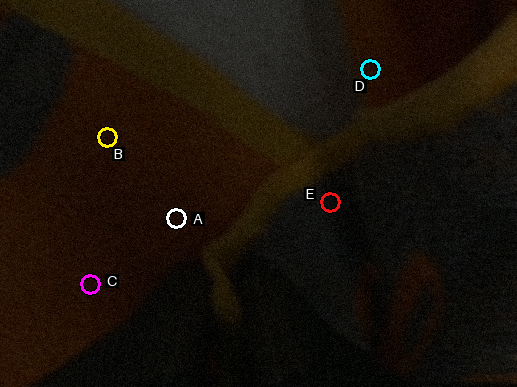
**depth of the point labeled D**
0.139 m

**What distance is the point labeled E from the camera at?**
0.150 m

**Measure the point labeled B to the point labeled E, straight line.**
0.049 m

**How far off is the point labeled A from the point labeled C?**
0.023 m

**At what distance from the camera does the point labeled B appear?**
0.134 m

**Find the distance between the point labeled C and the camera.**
0.142 m

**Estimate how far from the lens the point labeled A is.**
0.145 m

